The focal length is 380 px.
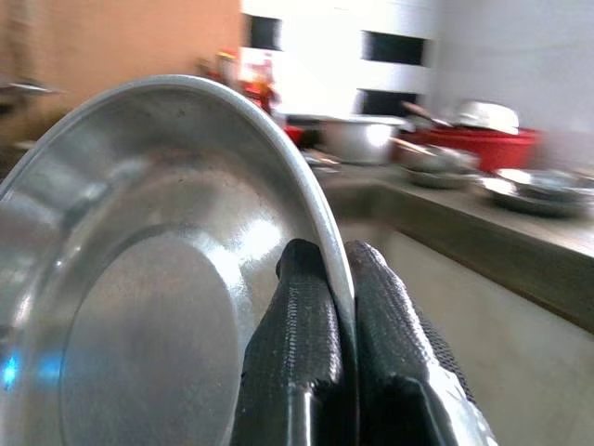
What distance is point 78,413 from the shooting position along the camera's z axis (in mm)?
139

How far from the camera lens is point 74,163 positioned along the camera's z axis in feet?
0.500

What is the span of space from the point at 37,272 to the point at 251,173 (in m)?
0.110

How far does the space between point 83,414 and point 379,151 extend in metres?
0.924

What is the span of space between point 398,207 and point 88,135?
0.700 metres

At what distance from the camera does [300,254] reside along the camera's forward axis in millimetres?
84

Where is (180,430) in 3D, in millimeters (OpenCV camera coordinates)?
(-36, 65, 115)

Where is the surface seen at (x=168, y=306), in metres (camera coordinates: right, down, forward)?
(-0.046, 0.031, 0.133)

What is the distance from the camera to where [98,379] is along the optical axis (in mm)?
140

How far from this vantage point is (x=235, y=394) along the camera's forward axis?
0.111 m

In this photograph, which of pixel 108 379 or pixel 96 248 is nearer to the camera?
pixel 108 379

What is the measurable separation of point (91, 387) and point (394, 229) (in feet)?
2.366

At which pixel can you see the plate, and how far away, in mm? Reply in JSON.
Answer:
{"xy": [139, 306], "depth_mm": 141}

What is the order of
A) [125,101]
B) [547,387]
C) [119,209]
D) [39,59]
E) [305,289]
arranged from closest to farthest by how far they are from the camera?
[305,289]
[125,101]
[119,209]
[547,387]
[39,59]

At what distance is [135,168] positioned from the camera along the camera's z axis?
0.157 m

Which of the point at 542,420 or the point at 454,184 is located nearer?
the point at 542,420

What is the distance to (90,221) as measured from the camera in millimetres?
166

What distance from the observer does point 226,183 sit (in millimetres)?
137
